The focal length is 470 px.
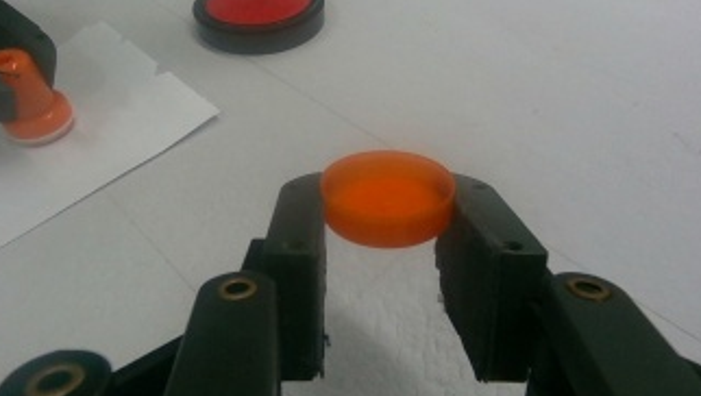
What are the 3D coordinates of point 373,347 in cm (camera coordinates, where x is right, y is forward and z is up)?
(0.7, 13.7, -4.3)

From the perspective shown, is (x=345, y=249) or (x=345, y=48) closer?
(x=345, y=249)

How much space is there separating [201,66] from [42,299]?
128mm

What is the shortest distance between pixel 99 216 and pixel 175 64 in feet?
0.312

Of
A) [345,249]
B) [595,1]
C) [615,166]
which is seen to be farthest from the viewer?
[595,1]

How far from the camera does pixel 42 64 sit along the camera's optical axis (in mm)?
182

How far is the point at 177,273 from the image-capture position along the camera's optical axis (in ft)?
0.499

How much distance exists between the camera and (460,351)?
13.6 cm

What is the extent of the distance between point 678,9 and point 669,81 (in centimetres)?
7.4

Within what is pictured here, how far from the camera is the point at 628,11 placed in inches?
10.20

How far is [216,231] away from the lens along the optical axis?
16.3 centimetres

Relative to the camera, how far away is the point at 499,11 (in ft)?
0.850

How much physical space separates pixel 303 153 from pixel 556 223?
0.096 m

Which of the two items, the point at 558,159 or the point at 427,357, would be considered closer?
the point at 427,357

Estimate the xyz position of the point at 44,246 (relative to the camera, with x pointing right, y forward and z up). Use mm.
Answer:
(-104, 159, -17)

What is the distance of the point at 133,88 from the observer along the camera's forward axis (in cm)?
21.1

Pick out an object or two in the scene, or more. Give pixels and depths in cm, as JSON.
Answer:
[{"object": "red disc", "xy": [257, 5], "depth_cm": 24.2}, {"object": "orange cap", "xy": [388, 196], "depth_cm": 8.6}]

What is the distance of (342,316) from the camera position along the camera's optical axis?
0.143m
